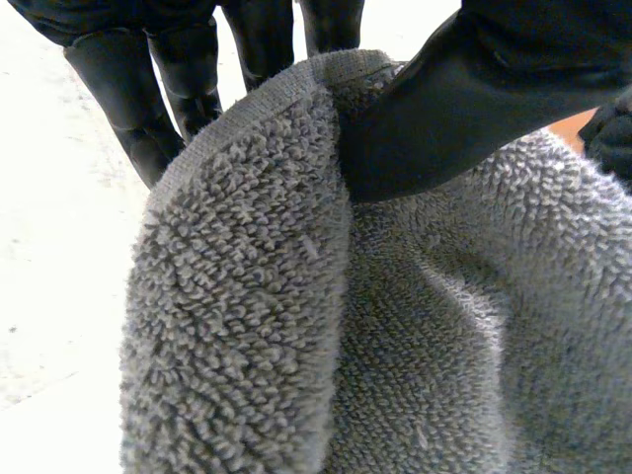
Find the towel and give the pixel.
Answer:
(295, 325)

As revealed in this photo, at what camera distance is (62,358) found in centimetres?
56.8

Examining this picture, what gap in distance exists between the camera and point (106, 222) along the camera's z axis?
0.59m

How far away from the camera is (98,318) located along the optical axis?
1.941 ft

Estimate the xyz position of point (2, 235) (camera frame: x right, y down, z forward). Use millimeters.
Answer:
(-428, -7, 522)

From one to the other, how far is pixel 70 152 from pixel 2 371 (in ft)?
1.05

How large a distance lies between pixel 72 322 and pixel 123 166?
24.8 cm

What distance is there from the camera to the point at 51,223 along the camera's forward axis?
55.2 cm

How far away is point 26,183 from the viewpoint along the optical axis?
0.53 metres

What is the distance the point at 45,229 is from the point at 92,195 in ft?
0.26

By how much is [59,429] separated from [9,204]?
30.4cm

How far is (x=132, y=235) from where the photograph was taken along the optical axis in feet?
2.01

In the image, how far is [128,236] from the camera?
610 millimetres

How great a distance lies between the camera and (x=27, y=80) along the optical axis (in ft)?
1.73

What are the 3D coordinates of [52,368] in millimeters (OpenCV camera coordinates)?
(-386, 188, 562)
